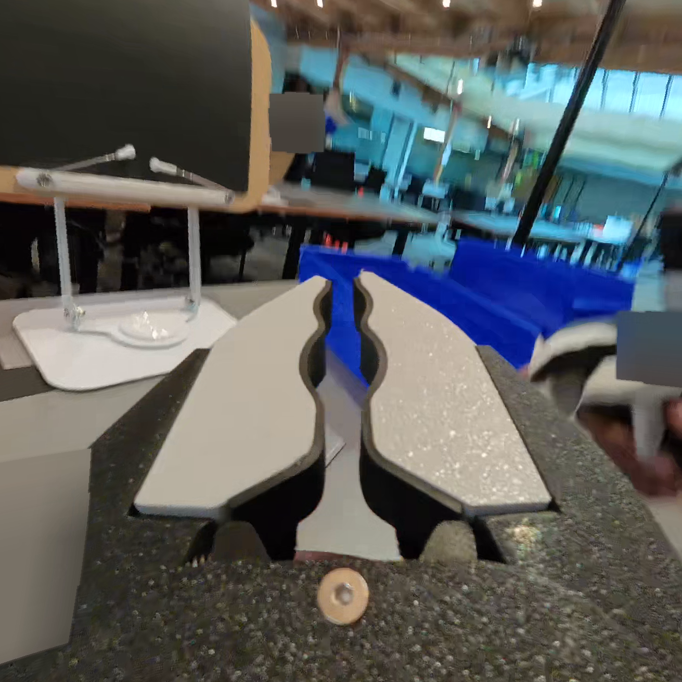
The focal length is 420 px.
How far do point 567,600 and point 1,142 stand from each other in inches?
18.87

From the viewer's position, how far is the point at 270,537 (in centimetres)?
7.6

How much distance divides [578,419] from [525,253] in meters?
0.552

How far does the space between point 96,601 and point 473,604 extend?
0.046 meters

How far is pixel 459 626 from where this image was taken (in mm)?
50

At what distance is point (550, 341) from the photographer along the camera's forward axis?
0.269m

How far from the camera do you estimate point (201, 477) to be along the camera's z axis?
7.0cm

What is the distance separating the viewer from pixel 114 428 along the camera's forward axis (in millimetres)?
78

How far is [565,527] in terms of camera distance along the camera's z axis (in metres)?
0.062

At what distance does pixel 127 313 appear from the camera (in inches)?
20.10

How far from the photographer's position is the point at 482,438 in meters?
0.075

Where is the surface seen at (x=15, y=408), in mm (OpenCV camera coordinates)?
(-258, 51, 342)

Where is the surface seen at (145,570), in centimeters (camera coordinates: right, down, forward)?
(-2.6, 3.0, 5.9)

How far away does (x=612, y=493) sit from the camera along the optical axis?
0.066 m

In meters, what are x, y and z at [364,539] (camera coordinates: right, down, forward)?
(0.018, 0.141, 0.313)
